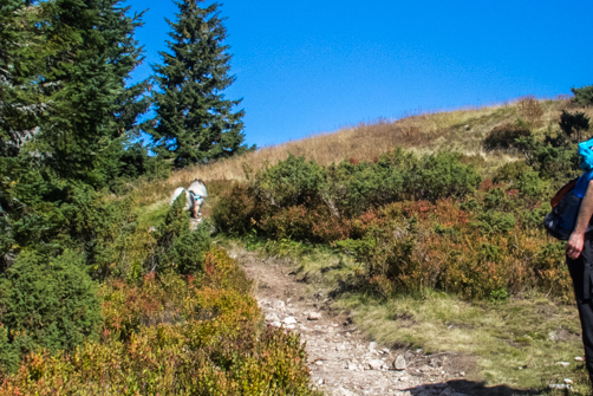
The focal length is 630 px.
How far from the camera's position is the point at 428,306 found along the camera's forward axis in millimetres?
8685

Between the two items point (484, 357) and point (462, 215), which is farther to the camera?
point (462, 215)

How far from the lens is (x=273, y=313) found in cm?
1030

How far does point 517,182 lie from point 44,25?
37.2 ft

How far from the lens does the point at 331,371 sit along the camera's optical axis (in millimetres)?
6998

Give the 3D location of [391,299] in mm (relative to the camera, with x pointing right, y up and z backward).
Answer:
(1506, -1593, -9510)

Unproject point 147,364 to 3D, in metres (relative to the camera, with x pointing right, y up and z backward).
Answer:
(-1.31, -1.52, -5.74)

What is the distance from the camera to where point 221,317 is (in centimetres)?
841

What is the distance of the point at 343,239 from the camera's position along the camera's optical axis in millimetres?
14381

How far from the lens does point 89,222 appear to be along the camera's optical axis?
34.5ft

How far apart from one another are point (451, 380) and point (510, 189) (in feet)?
31.8

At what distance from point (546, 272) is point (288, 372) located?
4.94 meters

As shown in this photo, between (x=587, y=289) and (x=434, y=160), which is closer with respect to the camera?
(x=587, y=289)

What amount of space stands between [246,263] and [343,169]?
496 cm

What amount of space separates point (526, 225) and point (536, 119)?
61.2 feet

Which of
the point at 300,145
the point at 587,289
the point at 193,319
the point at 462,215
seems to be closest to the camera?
the point at 587,289

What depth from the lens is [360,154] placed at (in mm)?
25224

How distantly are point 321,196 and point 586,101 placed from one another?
19.7 meters

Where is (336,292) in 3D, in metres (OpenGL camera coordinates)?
(0.75, -1.72, -11.13)

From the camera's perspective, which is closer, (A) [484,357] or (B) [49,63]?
(A) [484,357]

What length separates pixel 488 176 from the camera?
1828cm

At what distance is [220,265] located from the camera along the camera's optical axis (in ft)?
39.2

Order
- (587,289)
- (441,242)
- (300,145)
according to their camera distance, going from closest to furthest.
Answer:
(587,289), (441,242), (300,145)
